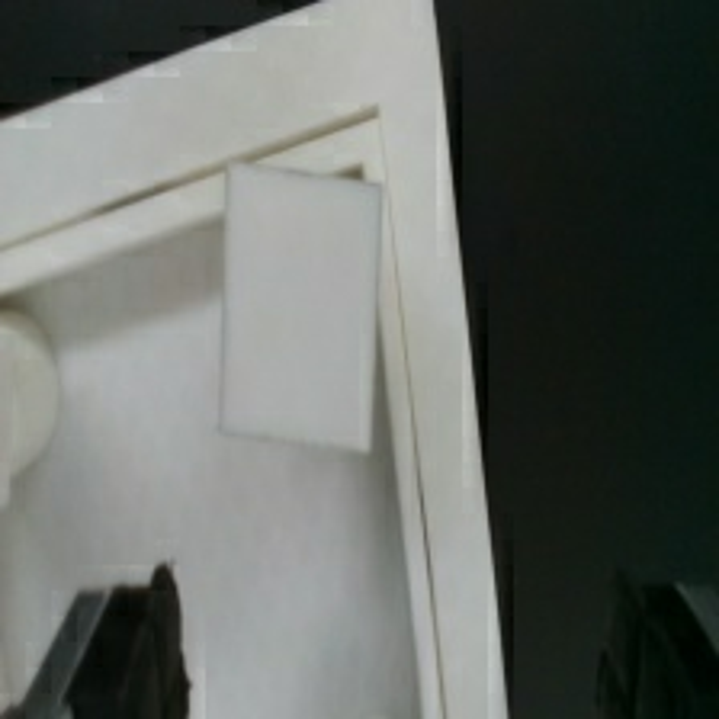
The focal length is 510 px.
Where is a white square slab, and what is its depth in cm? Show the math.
Location: (300, 251)
Edges: (226, 305), (377, 310)
Apparent size = √((377 − 226)² + (310 − 305)²) = 151 px
Actual size ≈ 3.0 cm
Depth = focal length × actual size / apparent size = 510 × 3.0 / 151 = 10.1 cm
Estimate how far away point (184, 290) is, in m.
0.186
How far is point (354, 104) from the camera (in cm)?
16.0
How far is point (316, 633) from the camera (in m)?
0.197
